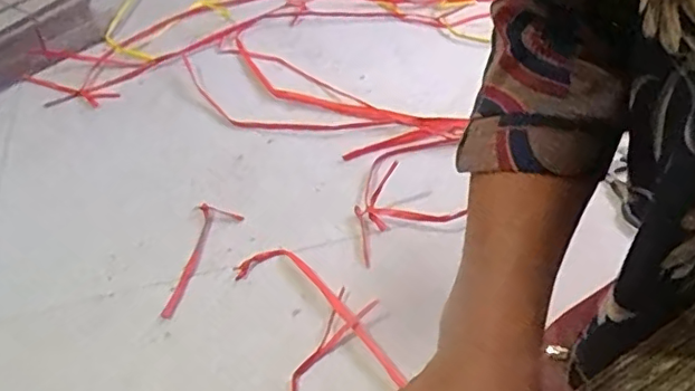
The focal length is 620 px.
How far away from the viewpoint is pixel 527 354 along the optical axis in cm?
27.5

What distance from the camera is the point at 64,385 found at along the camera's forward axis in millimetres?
484

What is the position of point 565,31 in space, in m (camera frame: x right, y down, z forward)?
(0.105, -0.079, 0.298)

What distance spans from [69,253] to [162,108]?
0.717ft

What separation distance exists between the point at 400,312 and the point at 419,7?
50.2 cm

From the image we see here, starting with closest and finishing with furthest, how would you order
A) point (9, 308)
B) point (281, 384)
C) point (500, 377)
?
point (500, 377)
point (281, 384)
point (9, 308)

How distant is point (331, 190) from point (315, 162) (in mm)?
45

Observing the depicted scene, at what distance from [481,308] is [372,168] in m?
0.366

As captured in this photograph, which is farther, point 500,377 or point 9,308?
point 9,308

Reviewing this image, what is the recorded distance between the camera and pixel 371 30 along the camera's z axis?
84.0 centimetres

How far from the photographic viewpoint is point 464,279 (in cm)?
31.2

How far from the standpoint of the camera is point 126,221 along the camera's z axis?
60.3cm

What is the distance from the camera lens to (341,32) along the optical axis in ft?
2.757

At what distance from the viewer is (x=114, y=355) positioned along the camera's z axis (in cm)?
50.3

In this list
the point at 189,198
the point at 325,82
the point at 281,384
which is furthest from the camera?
the point at 325,82

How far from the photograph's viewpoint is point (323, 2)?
2.963 ft

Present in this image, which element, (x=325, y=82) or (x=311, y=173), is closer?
(x=311, y=173)

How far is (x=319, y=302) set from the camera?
1.733ft

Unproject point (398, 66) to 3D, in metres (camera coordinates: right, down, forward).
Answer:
(0.064, -0.163, 0.783)

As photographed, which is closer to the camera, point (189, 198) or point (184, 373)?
point (184, 373)

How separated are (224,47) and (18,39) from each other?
9.74 inches

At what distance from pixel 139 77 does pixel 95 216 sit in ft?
0.750

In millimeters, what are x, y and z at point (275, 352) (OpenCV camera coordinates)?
(-58, 127, 500)
